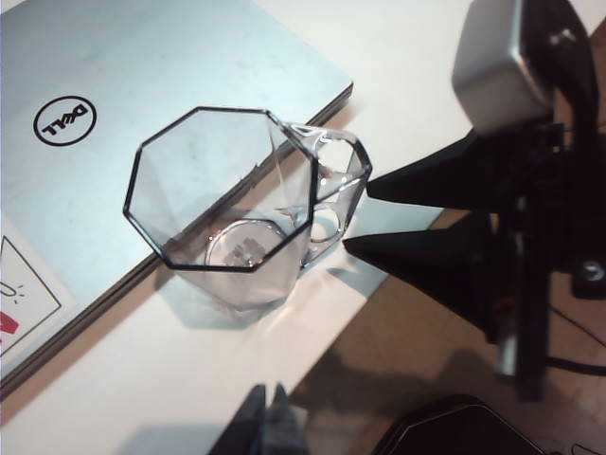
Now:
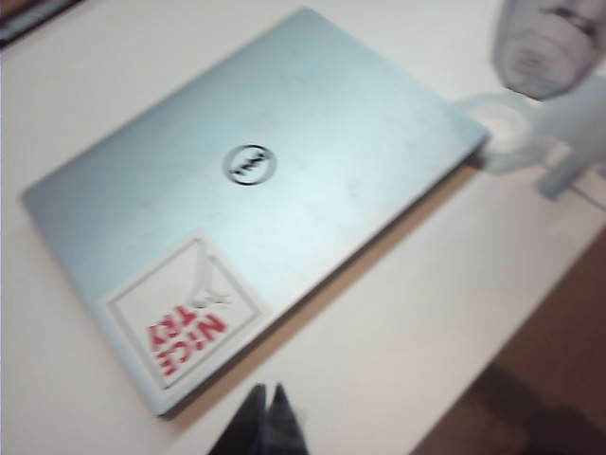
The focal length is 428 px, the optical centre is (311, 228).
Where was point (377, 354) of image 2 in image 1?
[215, 344]
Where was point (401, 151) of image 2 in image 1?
[253, 103]
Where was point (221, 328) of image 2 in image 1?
[10, 328]
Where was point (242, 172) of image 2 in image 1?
[54, 130]
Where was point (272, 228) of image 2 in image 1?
[86, 199]
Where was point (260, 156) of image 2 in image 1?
[79, 110]
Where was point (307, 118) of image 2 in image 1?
[141, 62]
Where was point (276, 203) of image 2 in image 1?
[94, 167]
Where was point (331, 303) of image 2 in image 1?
[164, 288]
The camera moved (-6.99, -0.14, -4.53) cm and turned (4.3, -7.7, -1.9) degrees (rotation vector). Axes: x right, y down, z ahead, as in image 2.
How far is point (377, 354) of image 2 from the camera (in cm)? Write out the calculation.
Same point in image 1: (215, 344)
Lens distortion: small
Without the rotation = (215, 344) rotated by (-4.3, 7.7, 1.9) degrees = (268, 374)
Disparity in x = 268 - 377 = -109 px
Pixels from centre = 268 - 311 = -43 px
Depth = (focal length · move right - pixels from centre · move ahead) / disparity = (428 · (-6.99) - (-43) · (-4.53)) / (-109) = (-2991.72 - 194.79) / (-109) = -3186.51 / (-109) = 29.2 cm
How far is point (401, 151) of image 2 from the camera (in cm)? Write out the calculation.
Same point in image 1: (253, 103)
Lens distortion: small
Without the rotation = (253, 103) rotated by (-4.3, 7.7, 1.9) degrees = (315, 137)
Disparity in x = 315 - 401 = -86 px
Pixels from centre = 315 - 311 = 4 px
Depth = (focal length · move right - pixels from centre · move ahead) / disparity = (428 · (-6.99) - 4 · (-4.53)) / (-86) = (-2991.72 - (-18.12)) / (-86) = -2973.6 / (-86) = 34.6 cm
